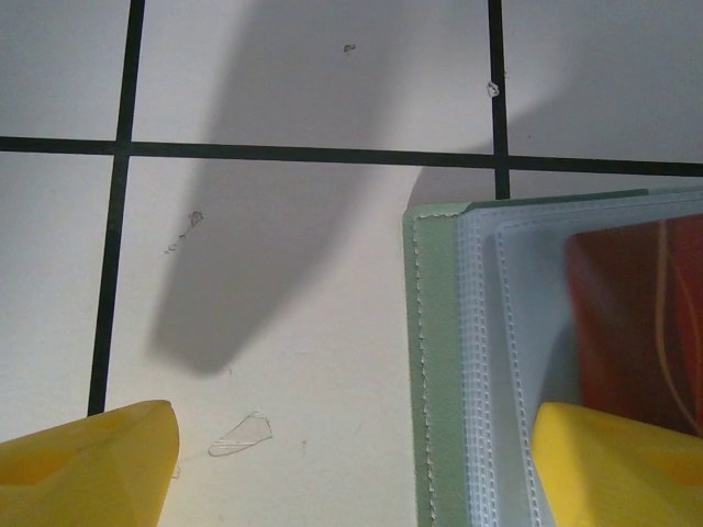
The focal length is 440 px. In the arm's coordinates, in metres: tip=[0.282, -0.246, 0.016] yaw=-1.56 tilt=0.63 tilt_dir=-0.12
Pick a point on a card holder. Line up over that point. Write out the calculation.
Card holder: at (439, 384)
Spot straight below the gripper: (351, 415)
Gap right in the picture ≈ 0.021 m
Gap up in the picture ≈ 0.008 m
Picture right, in the arm's axes = (cos(yaw), sin(yaw)) = (cos(-1.56), sin(-1.56)) = (0.011, -1.000)
Picture up, in the arm's axes = (-sin(yaw), cos(yaw)) = (1.000, 0.011)
Move = gap right × picture right + gap up × picture up = 0.021 × (0.011, -1.000) + 0.008 × (1.000, 0.011) = (0.008, -0.021) m
Goal = tip + move = (0.282, -0.246) + (0.008, -0.021) = (0.290, -0.267) m
Length of the move = √(0.008² + (-0.021)²) = 0.022 m
Lined up already (within 0.02 m)? 0.022 ≥ 0.02, so no
